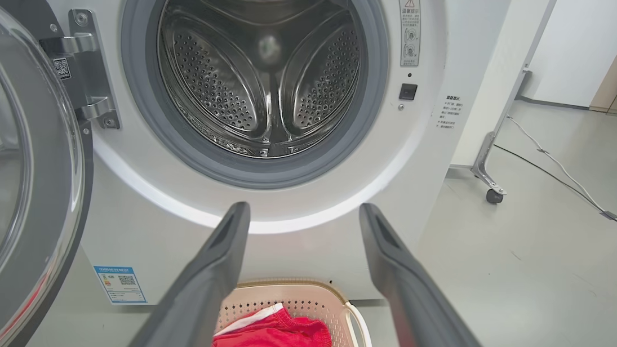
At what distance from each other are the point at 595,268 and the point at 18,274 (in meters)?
1.239

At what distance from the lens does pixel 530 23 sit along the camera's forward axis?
2.808 ft

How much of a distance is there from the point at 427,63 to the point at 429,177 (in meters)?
0.168

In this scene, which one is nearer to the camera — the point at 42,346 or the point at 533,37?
the point at 42,346

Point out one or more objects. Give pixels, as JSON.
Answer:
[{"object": "cable", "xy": [566, 184]}]

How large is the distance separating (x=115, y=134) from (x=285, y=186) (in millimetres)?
239

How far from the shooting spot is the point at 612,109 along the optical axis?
2.693 meters

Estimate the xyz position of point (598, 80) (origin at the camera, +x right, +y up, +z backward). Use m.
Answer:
(2.855, 0.920, -2.563)

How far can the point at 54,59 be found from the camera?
261mm

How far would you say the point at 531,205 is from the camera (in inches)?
40.49

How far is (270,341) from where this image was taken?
402 millimetres

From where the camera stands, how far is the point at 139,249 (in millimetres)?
443

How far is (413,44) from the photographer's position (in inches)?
13.22

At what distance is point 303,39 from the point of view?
2.007ft

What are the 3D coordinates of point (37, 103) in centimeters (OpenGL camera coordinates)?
(-21.2, 5.5, -20.8)

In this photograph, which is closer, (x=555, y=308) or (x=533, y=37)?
(x=555, y=308)

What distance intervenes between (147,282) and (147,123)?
298 mm

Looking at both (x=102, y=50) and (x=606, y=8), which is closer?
(x=102, y=50)
